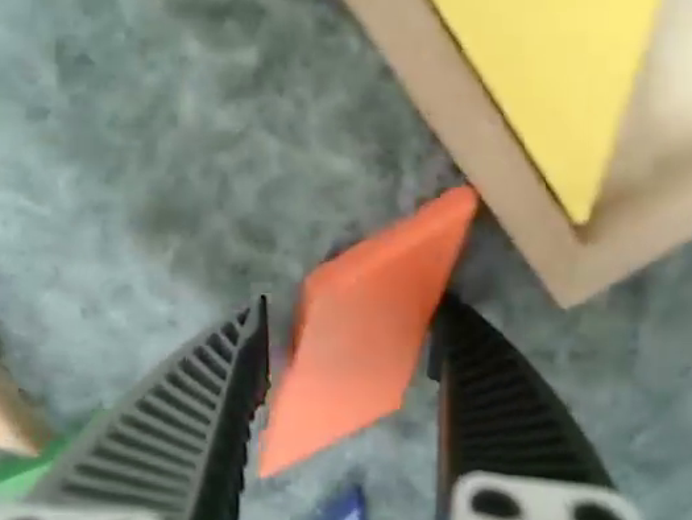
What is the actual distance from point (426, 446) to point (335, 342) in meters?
0.040

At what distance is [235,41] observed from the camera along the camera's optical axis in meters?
0.104

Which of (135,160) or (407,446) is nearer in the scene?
(135,160)

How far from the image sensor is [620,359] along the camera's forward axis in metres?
0.134

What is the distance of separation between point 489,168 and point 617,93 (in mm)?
23

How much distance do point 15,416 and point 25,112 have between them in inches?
2.53

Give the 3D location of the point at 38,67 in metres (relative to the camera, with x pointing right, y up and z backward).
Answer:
(-0.055, 0.034, -0.104)

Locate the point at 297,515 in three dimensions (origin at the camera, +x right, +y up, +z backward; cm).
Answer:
(-1.2, -6.3, -15.0)

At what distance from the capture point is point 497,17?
86 mm

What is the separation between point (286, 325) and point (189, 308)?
0.021m

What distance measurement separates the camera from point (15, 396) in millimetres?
128

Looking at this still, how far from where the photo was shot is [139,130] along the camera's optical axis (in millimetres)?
109

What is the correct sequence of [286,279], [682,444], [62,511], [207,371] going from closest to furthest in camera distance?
[62,511]
[207,371]
[286,279]
[682,444]

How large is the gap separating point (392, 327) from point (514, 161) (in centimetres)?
4.0

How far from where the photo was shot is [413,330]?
0.401 ft

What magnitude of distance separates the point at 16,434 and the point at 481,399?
0.098m

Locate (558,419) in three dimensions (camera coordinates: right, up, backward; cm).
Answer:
(3.2, -2.4, -9.1)

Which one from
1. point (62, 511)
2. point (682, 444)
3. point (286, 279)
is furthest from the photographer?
point (682, 444)

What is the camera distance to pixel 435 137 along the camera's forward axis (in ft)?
0.366

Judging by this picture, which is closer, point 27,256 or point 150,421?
point 150,421

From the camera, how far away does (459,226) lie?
11.1 centimetres

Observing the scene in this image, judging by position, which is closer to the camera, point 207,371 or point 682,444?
point 207,371

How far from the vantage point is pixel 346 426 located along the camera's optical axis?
0.443 ft
